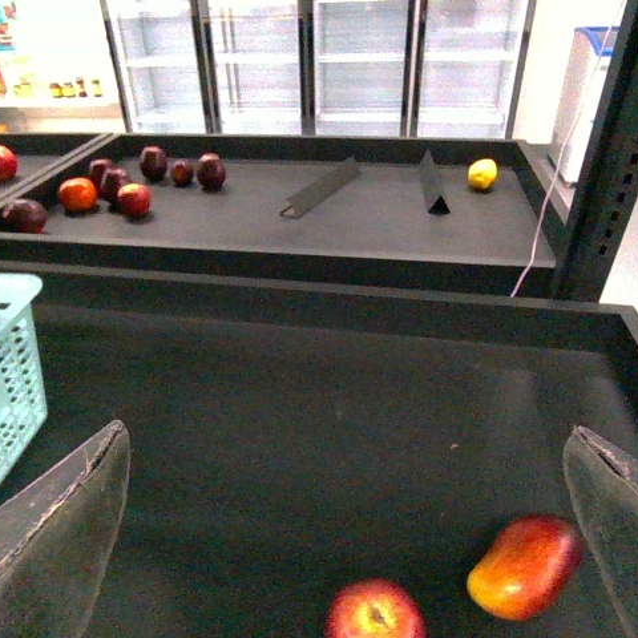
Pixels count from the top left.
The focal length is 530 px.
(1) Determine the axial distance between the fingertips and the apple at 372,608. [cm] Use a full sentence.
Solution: Counting only the direction the gripper points, the apple at 372,608 is ahead of the jaw tips by 16.7 cm.
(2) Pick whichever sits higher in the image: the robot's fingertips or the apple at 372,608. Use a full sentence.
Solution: In the image, the robot's fingertips appear higher than the apple at 372,608.
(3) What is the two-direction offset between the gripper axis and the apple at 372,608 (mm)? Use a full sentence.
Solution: To line the gripper up with the apple at 372,608 in its own frame, it should move 45 mm right and 323 mm down.
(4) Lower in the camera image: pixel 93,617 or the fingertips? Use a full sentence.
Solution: In the camera image, pixel 93,617 appears lower than the fingertips.
